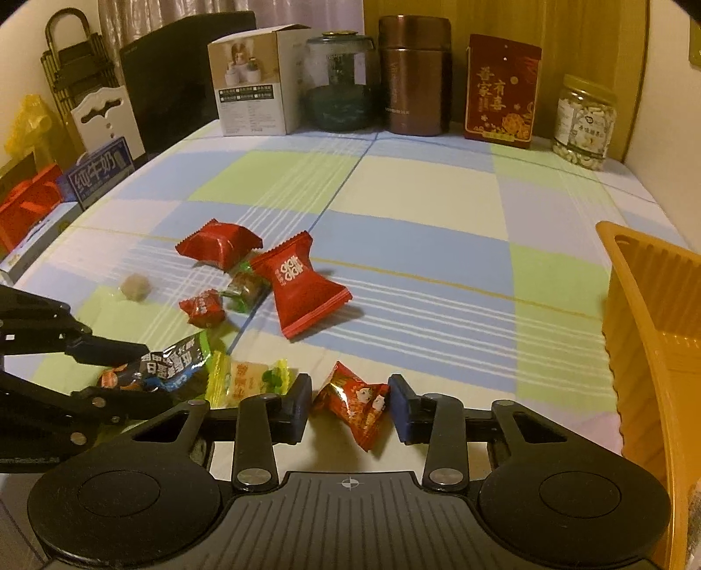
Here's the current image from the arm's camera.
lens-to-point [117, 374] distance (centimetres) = 15.4
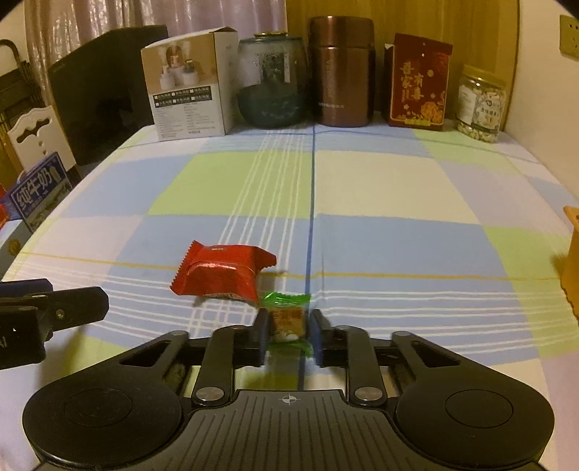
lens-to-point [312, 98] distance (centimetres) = 41.2
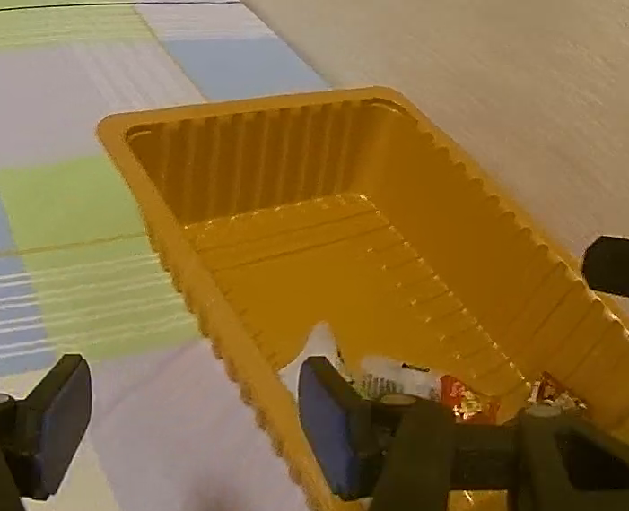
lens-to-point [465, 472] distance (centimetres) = 9.7
